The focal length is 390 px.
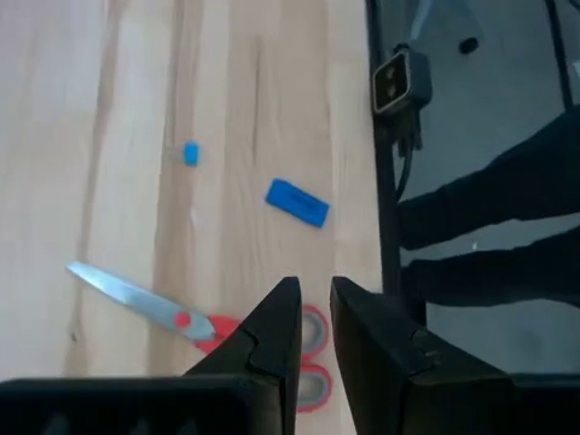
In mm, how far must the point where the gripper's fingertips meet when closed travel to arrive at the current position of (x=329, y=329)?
192

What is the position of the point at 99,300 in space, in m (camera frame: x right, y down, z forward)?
(-0.121, 0.053, 0.244)

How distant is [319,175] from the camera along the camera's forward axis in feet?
1.08

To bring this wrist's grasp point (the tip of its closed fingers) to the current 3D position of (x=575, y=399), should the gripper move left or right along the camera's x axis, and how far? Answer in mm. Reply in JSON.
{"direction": "right", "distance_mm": 19}

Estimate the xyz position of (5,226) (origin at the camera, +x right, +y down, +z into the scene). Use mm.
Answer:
(-175, 6, 233)

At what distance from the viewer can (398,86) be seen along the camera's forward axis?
13.01 inches

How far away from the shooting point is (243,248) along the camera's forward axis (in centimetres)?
28.8

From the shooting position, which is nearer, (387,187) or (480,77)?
(387,187)

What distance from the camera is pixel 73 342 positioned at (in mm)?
233

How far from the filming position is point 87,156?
0.855 feet

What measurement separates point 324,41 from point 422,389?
361 millimetres

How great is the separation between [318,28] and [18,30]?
0.24 metres

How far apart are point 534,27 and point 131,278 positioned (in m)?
2.34

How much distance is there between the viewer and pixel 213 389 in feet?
0.11

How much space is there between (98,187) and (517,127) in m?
1.88

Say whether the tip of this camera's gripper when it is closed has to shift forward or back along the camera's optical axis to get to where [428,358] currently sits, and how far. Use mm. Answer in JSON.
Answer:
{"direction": "back", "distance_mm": 47}

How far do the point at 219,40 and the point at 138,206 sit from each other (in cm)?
15.6

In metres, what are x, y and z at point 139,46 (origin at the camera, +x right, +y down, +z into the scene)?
(-0.115, -0.130, 0.294)

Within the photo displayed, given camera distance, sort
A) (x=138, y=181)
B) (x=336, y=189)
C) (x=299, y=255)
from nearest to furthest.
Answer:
1. (x=138, y=181)
2. (x=299, y=255)
3. (x=336, y=189)

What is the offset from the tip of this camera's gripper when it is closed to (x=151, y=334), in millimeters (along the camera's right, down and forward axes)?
(-97, 56, 141)

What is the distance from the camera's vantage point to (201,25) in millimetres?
318

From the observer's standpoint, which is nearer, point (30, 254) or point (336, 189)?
point (30, 254)

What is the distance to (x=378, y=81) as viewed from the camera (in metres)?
0.35

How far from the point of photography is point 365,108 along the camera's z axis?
0.36m

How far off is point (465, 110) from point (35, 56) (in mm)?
1664

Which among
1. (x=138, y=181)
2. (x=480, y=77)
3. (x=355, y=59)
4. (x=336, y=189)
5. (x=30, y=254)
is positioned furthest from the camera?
(x=480, y=77)
